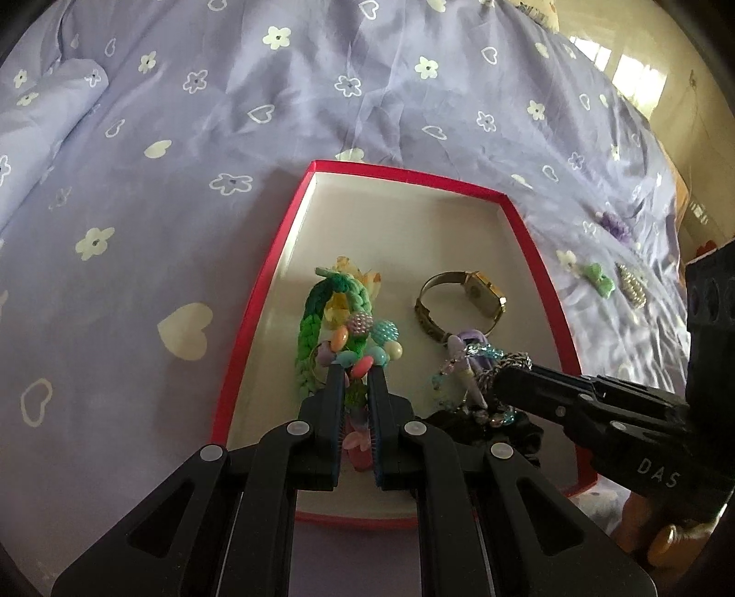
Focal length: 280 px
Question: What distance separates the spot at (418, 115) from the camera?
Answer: 14.1 in

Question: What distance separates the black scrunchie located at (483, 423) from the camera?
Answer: 5.1 in

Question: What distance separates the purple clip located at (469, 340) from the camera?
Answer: 6.4 in

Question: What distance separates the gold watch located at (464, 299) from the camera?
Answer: 8.0 in

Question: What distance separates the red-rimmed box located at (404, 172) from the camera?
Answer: 10.5 in

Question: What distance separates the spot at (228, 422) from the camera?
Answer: 4.7 in

